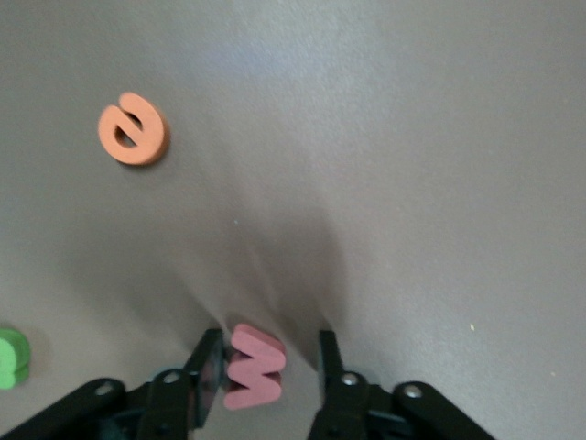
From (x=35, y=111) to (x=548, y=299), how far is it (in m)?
0.234

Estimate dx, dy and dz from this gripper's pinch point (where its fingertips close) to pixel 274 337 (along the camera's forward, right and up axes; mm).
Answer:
(-7, 1, 8)

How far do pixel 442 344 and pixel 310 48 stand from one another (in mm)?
139

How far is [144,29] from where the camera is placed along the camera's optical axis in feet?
0.460

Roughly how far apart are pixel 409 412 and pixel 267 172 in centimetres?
9.9

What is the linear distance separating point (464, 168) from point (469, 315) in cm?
6.5

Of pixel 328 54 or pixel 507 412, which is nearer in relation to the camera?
pixel 328 54

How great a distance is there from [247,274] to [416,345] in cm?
8.1

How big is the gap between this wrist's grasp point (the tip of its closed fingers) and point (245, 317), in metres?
0.022

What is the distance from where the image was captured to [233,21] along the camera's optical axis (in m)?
0.140

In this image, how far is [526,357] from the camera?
0.522 ft

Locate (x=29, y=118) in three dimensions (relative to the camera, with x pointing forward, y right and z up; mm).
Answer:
(144, -109, 42)

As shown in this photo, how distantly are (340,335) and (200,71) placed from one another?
12.6 centimetres

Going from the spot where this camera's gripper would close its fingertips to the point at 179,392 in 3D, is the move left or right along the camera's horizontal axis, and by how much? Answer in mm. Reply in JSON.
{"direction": "left", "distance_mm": 25}

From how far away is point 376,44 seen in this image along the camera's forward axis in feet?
0.466

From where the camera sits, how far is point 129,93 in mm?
135

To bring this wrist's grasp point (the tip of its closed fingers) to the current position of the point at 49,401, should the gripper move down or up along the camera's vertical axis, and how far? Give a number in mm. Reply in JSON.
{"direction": "down", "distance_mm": 22}

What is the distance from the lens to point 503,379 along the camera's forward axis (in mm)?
160

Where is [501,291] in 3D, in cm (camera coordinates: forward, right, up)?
(15.5, 9.1, -3.1)

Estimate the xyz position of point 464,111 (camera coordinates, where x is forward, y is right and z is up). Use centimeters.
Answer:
(14.6, 7.0, 4.6)

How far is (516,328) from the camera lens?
157 mm

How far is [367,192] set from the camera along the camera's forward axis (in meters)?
0.149

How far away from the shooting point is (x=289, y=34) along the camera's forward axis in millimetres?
141
